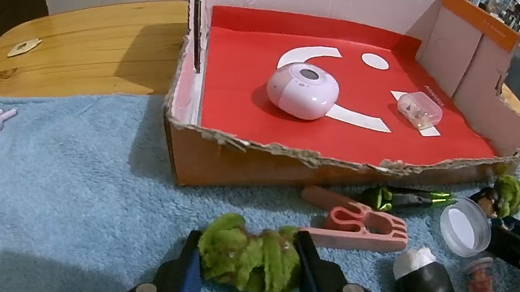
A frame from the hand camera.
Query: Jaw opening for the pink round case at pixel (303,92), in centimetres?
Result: 4.5
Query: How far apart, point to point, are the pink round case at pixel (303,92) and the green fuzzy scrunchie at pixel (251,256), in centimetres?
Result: 11.2
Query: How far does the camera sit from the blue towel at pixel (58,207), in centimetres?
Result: 12.6
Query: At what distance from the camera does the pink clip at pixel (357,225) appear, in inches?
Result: 5.0
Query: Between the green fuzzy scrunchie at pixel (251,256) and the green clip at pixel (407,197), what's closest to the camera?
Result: green fuzzy scrunchie
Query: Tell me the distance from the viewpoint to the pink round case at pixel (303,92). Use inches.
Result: 6.6
